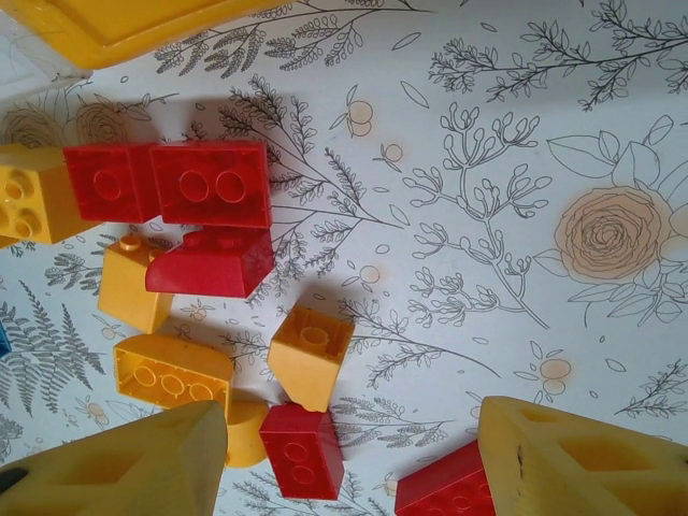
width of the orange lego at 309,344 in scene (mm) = 30
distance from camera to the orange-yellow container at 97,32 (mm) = 135
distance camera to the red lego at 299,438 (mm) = 208
